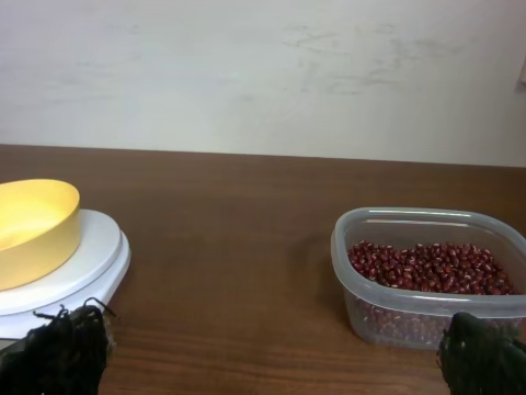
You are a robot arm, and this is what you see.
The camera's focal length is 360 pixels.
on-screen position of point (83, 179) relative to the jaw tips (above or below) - Above.
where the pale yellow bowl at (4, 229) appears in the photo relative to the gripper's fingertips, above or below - Above.
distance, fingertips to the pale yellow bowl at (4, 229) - 36cm.
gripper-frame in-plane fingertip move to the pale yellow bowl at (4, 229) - Left 27cm, down 10cm.
